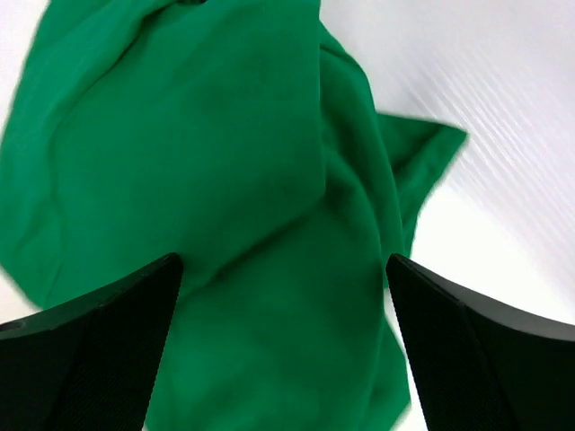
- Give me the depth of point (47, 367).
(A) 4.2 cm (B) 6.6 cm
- (B) 6.6 cm
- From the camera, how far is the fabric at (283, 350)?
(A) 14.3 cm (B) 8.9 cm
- (A) 14.3 cm
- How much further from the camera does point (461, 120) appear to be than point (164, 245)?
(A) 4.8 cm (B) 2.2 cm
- (A) 4.8 cm
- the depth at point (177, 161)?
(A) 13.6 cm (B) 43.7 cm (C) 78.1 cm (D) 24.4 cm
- (A) 13.6 cm
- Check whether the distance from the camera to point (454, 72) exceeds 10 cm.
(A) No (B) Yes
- (B) Yes
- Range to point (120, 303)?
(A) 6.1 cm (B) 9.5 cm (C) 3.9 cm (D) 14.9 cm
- (B) 9.5 cm
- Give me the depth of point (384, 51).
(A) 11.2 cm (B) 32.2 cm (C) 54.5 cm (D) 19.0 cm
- (D) 19.0 cm
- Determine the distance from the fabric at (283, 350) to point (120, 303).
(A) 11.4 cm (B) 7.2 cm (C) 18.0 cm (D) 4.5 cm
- (B) 7.2 cm
